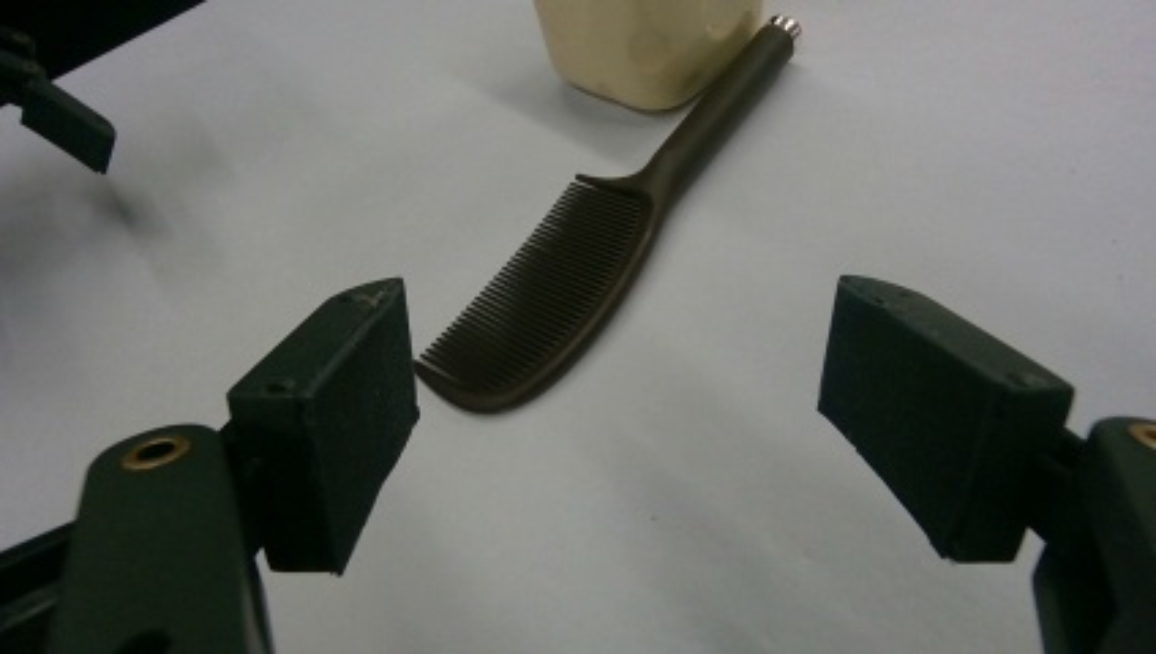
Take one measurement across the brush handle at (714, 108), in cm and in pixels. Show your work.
Actual size ≈ 1.8 cm
Edges: (700, 96), (734, 124)
Size in pixels = √((734 − 700)² + (124 − 96)²) = 44 px
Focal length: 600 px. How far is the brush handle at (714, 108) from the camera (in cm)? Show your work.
Depth = focal length × actual size / size in pixels = 600 × 1.8 / 44 = 24.5 cm
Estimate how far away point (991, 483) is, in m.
0.074
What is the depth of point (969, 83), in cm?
24.4
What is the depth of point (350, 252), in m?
0.257
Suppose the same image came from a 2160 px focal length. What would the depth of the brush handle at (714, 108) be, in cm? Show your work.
Depth = focal length × actual size / size in pixels = 2160 × 1.8 / 44 = 88.4 cm
